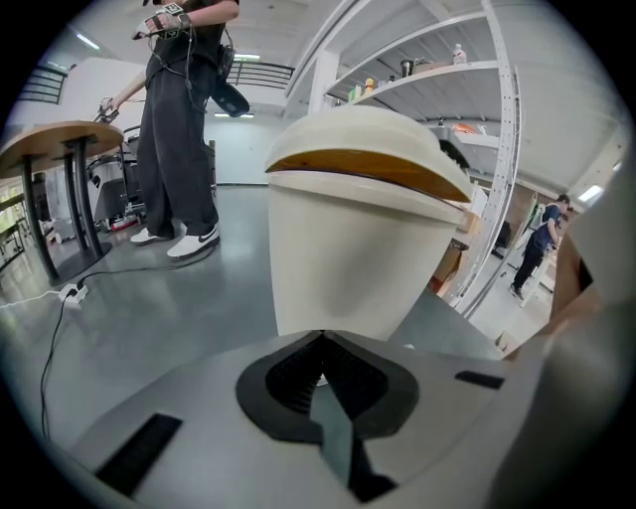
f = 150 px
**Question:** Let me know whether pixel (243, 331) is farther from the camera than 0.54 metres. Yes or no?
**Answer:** No.

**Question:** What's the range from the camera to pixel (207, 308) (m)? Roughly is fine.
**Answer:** 0.37 metres.

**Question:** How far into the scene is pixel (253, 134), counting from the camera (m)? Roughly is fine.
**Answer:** 3.43 metres.

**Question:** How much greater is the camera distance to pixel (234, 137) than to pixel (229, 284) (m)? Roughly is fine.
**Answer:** 2.79 metres.

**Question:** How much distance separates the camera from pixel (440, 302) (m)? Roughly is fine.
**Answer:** 0.55 metres.

